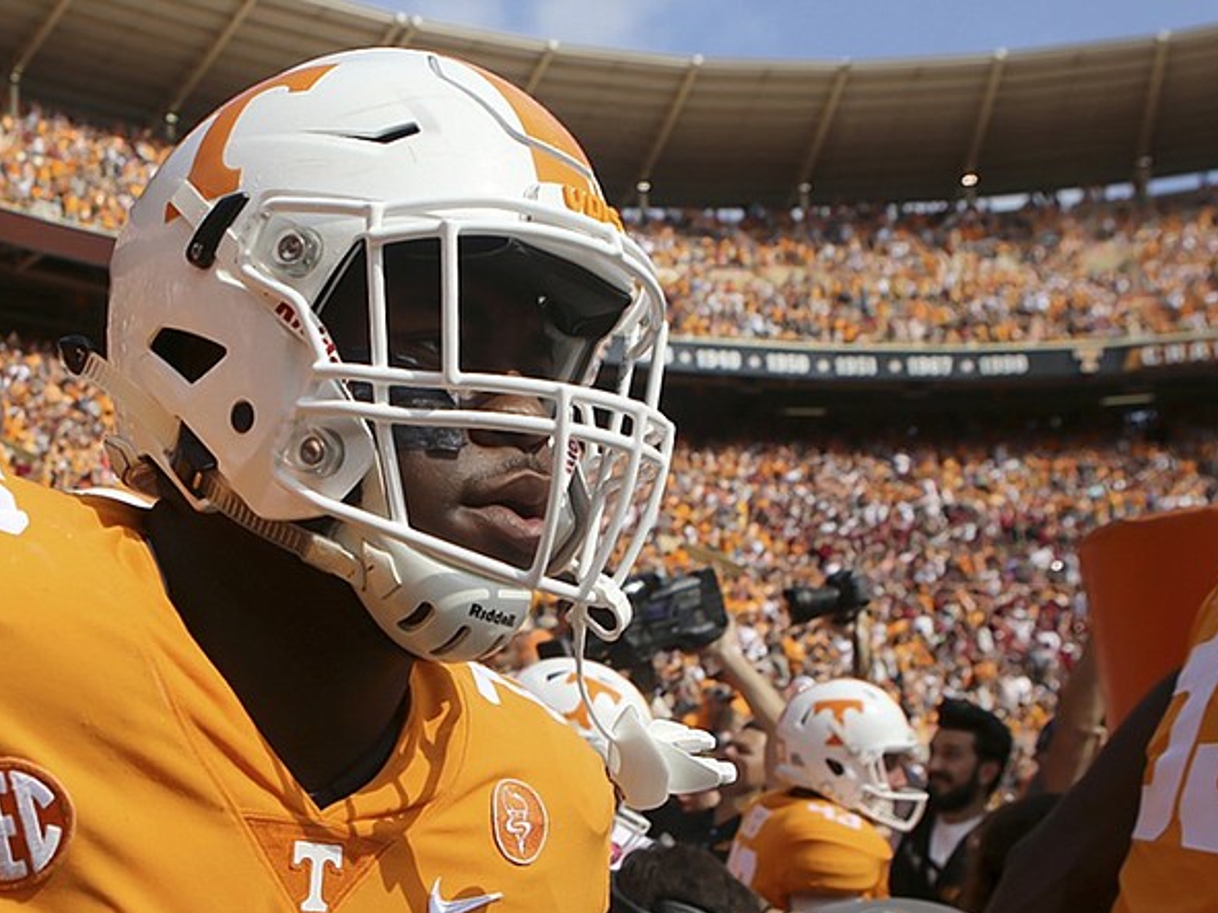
[INFO] the white helmet of teammate @ (361, 392) width (real): 246 mm
[INFO] estimated depth of the white helmet of teammate @ (361, 392): 1123 mm
[INFO] the helmet chin strap @ (200, 483) observed depth: 1139 mm
